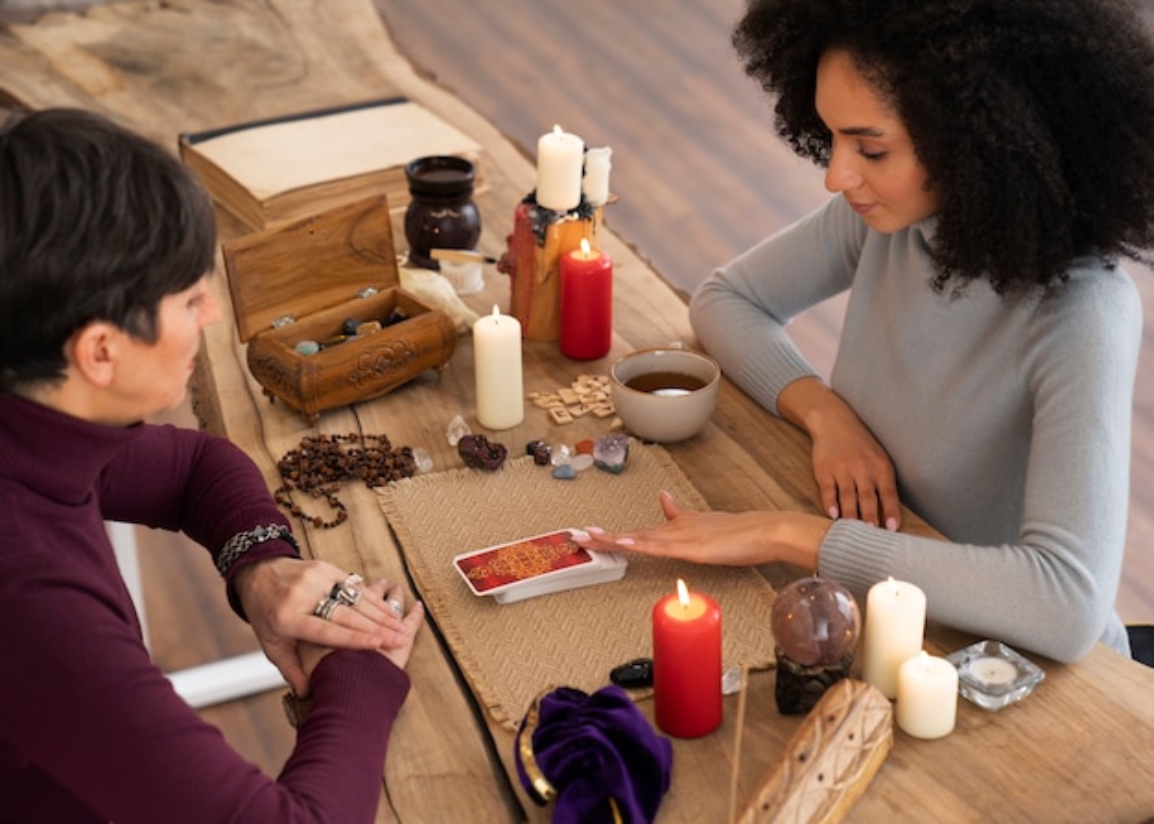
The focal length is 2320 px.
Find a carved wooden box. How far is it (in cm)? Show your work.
Pixel: (329, 306)
Opposite edges: (236, 238), (417, 375)
Apparent size = sqrt((417 - 236)**2 + (375 - 238)**2) = 227 px
True size ~ 24.0 cm
Distance from the camera = focal length * true size / apparent size = 2320 * 24.0 / 227 = 245.3 cm
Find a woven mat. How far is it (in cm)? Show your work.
Pixel: (561, 616)
Opposite edges: (402, 550), (767, 612)
Apparent size = sqrt((767 - 402)**2 + (612 - 550)**2) = 370 px
True size ~ 34.1 cm
Distance from the camera = focal length * true size / apparent size = 2320 * 34.1 / 370 = 213.8 cm
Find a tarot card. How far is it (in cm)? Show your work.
Pixel: (537, 566)
Opposite edges: (459, 572), (624, 561)
Apparent size = sqrt((624 - 459)**2 + (572 - 561)**2) = 165 px
True size ~ 15.1 cm
Distance from the camera = focal length * true size / apparent size = 2320 * 15.1 / 165 = 212.3 cm
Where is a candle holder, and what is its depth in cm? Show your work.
Pixel: (542, 260)
Opposite edges: (524, 336), (581, 198)
Apparent size = sqrt((581 - 524)**2 + (336 - 198)**2) = 149 px
True size ~ 16.4 cm
Distance from the camera = focal length * true size / apparent size = 2320 * 16.4 / 149 = 255.4 cm
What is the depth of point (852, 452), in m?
2.314
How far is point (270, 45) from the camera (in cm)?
334.4
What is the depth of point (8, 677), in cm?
182.5
